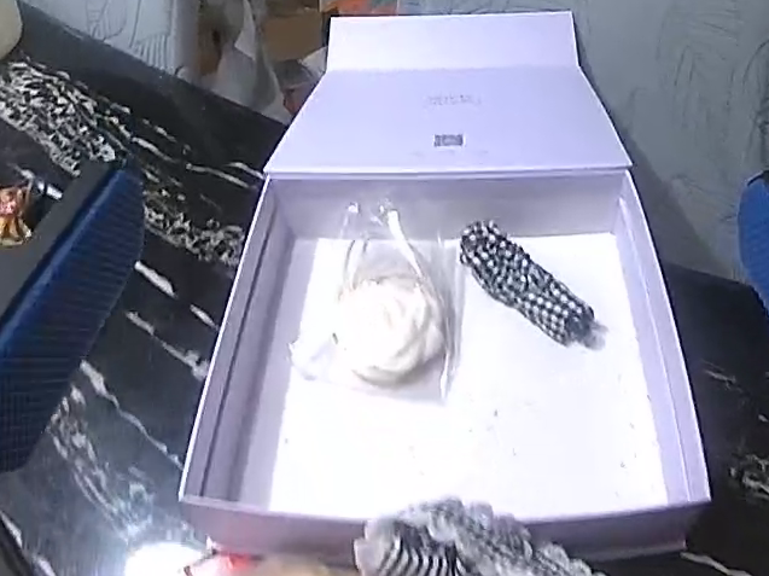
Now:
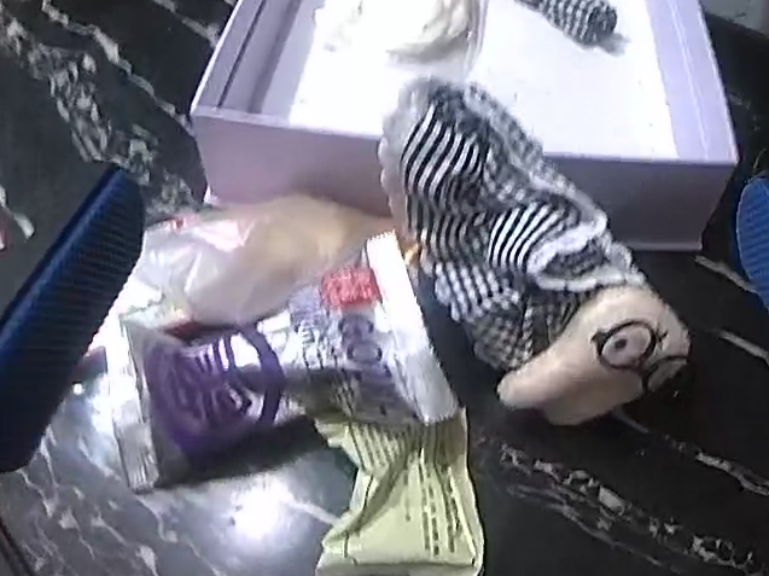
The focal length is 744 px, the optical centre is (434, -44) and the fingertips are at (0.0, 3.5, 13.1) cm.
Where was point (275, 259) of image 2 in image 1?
out of view
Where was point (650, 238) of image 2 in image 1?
[634, 547]
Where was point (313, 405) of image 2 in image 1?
out of view
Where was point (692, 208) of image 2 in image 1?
[671, 529]
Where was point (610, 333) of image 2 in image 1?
out of view
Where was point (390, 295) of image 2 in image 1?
out of view
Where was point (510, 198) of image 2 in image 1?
out of view
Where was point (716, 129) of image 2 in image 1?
[693, 455]
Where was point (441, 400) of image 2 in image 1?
out of view
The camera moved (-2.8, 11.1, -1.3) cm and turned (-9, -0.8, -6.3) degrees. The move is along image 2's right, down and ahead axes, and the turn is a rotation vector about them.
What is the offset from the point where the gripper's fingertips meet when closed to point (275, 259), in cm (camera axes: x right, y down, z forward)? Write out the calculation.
Same point in image 1: out of view, so can't triangulate
Estimated depth ≈ 23.4 cm
Right of the camera ≈ -5.4 cm
Down from the camera ≈ 10.3 cm
From the fingertips = (right, down, depth) − fingertips = (-5.4, 10.3, 23.4) − (0.0, 3.5, 13.1) = (-5.4, 6.8, 10.3) cm
Between the fingers? no
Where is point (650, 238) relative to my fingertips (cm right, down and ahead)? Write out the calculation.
Same point in image 1: (634, 547)
Lens distortion: too large to triangulate
Estimated depth ≈ 29.9 cm
Right of the camera ≈ 9.4 cm
Down from the camera ≈ 12.3 cm
From the fingertips = (right, down, depth) − fingertips = (9.4, 12.3, 29.9) − (0.0, 3.5, 13.1) = (9.4, 8.8, 16.8) cm
Between the fingers? no
